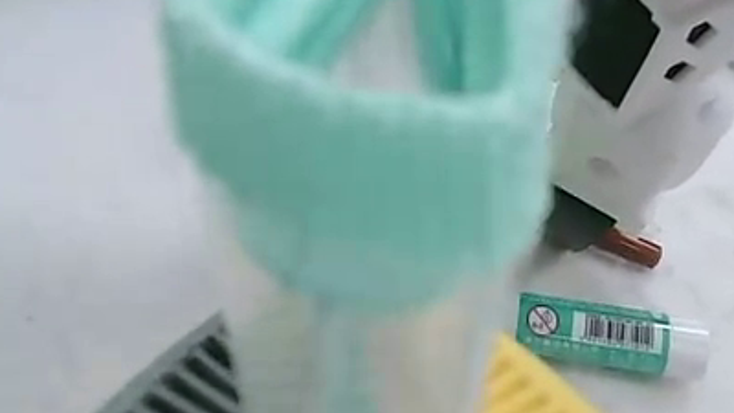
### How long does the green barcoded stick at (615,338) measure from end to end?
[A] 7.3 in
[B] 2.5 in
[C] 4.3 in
B

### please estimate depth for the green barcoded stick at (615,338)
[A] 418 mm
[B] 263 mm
B

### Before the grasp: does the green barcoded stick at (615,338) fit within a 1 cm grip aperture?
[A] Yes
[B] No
B

